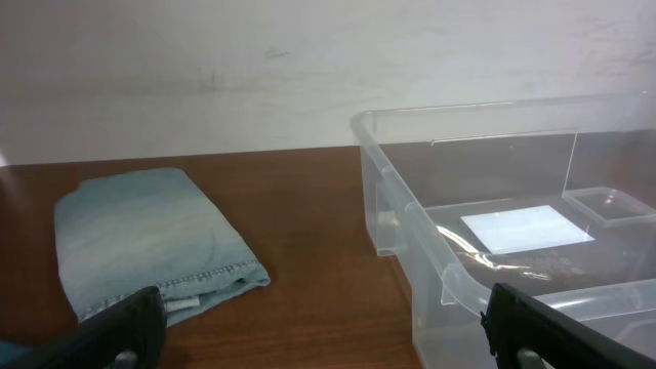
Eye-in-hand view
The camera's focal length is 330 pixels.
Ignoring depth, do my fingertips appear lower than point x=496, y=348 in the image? No.
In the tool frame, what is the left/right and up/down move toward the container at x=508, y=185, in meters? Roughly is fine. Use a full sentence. To center the container at x=508, y=185 on the tool axis, the gripper moves 0.24 m to the right and 0.12 m down.
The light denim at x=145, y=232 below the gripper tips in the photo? No.
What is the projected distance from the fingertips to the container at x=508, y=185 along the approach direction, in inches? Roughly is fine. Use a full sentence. Along the gripper's pointing direction, the container at x=508, y=185 lies ahead of the fingertips by 13 in.
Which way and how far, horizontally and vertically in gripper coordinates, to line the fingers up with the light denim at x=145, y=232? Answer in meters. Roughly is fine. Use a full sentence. Aligning the claw with the light denim at x=145, y=232 in the gripper frame takes 0.19 m to the left and 0.12 m down.
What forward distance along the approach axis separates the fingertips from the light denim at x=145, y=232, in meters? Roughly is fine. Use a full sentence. Projected onto the approach axis, the distance from the fingertips to the light denim at x=145, y=232 comes to 0.22 m.
